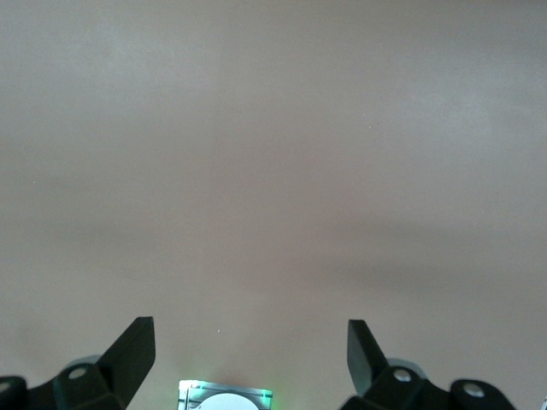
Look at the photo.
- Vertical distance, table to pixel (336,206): 0 millimeters.
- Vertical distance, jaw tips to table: 433 millimeters.
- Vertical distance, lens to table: 578 millimeters.
